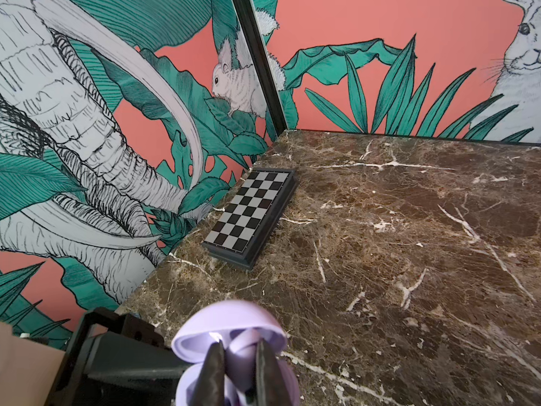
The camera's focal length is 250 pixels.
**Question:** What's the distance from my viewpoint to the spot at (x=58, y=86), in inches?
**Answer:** 16.0 inches

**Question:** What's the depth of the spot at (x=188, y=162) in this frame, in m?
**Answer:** 0.640 meters

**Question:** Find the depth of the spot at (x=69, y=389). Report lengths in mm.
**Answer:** 110 millimeters

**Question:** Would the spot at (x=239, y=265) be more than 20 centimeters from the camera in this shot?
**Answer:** yes

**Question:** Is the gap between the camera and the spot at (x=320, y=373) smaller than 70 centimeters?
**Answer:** yes

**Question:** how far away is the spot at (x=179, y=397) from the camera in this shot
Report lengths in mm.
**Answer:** 95 millimeters

